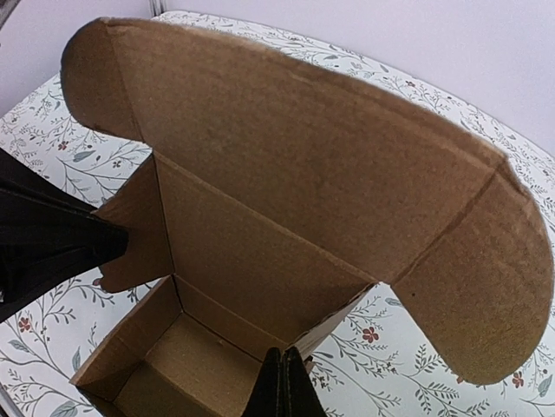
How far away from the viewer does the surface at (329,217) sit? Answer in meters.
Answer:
0.075 m
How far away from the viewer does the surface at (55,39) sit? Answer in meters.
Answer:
0.423 m
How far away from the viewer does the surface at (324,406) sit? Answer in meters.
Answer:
0.191 m
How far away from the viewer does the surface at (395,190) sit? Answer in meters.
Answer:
0.058 m
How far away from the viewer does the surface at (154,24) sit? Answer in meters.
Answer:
0.063 m
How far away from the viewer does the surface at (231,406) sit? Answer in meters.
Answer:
0.183 m
